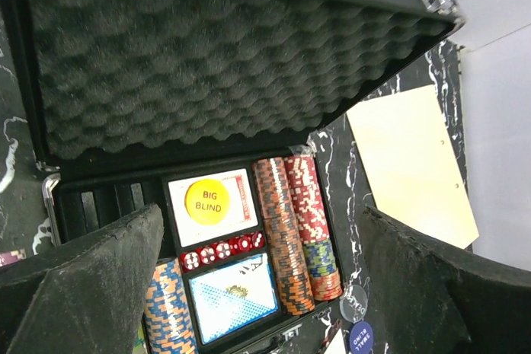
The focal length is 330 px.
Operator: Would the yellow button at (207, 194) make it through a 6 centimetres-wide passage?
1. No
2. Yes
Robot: 2
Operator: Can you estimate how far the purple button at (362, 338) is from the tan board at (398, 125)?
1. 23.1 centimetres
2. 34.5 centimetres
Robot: 2
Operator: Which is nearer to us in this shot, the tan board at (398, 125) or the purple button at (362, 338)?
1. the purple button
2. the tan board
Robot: 1
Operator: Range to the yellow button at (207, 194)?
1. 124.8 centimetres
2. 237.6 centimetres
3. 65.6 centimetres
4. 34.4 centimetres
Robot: 4
